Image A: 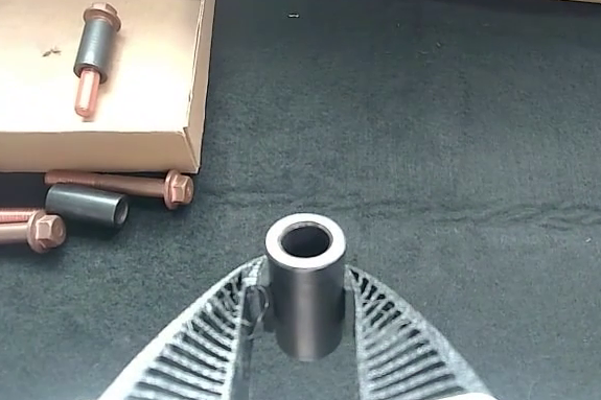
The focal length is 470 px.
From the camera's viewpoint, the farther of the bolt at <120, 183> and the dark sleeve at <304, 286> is the bolt.
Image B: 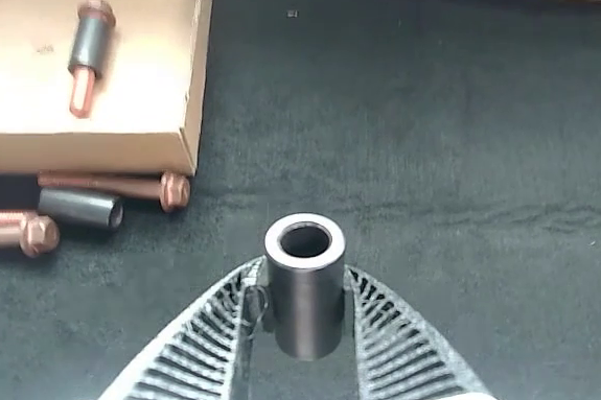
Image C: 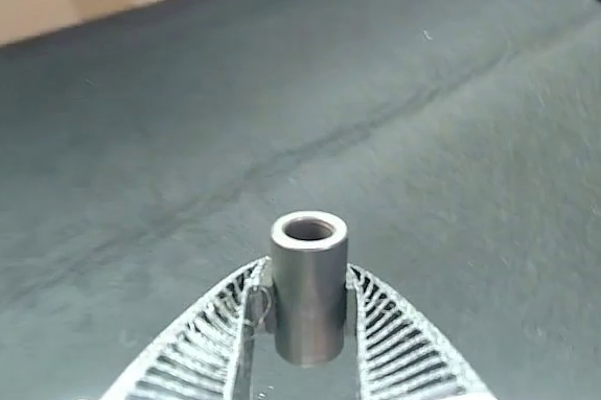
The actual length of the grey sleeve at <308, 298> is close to 4.1 centimetres.
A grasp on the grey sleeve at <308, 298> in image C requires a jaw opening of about 1.8 centimetres.
